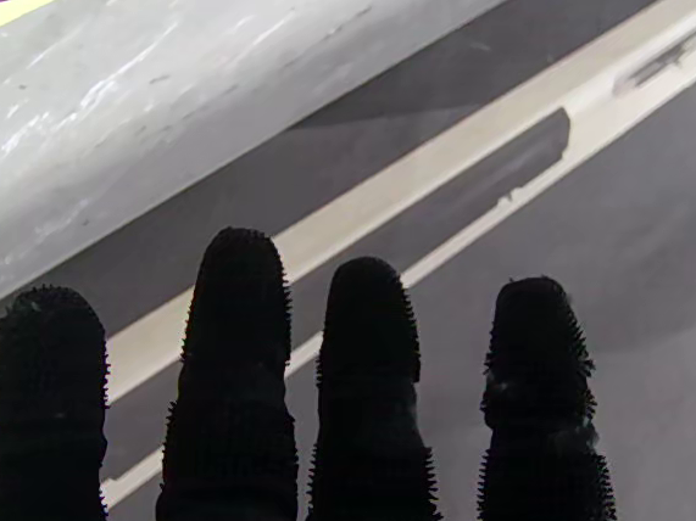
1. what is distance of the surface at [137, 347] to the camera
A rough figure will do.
~49 centimetres
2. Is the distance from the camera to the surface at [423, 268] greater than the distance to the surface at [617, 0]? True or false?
False
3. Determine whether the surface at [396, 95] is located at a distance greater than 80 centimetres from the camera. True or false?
False
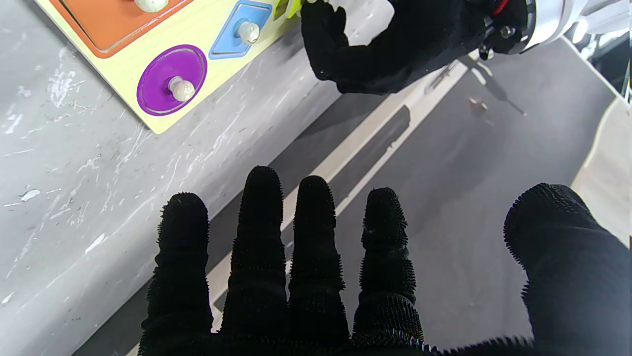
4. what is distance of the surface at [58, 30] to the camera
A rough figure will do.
~10 centimetres
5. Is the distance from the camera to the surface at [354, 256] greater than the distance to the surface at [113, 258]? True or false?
True
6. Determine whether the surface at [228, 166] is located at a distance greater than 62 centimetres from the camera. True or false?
False
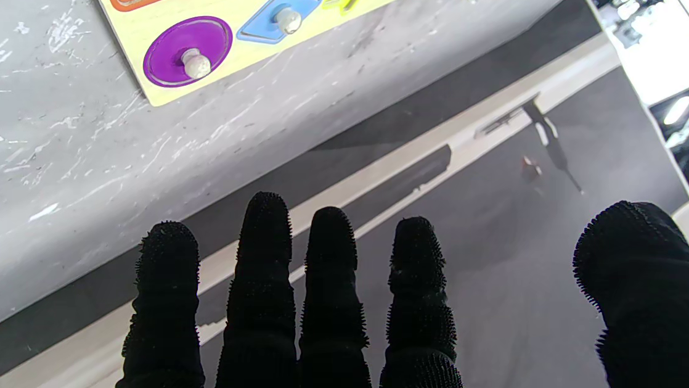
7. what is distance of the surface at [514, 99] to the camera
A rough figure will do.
~78 centimetres
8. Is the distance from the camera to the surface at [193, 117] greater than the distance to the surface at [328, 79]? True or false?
False
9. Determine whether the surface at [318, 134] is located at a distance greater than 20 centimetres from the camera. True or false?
True
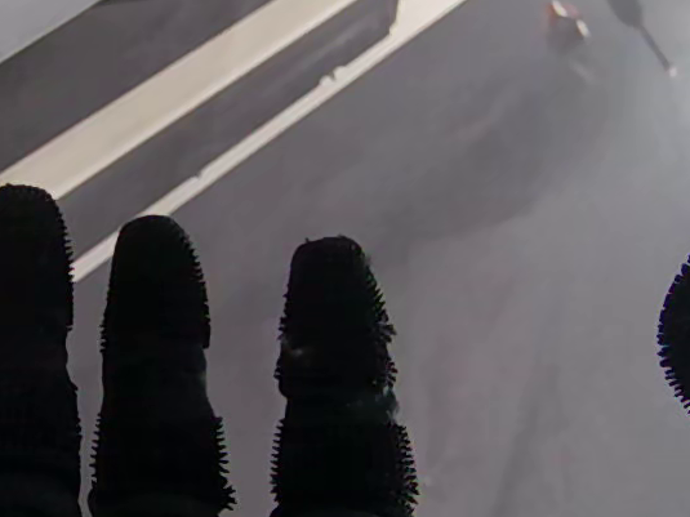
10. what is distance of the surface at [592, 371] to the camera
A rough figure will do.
~81 centimetres
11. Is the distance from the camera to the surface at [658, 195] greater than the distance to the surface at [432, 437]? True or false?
True
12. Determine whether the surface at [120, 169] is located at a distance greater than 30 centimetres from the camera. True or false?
True
